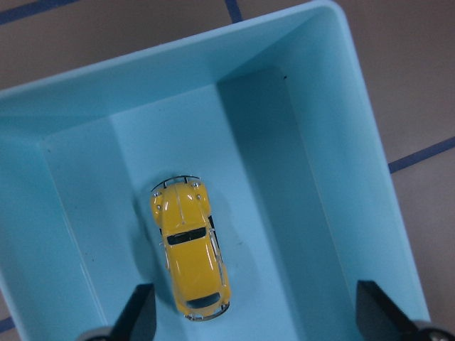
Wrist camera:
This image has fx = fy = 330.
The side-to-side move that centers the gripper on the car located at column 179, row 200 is 5 cm left.
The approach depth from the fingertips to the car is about 10 cm.
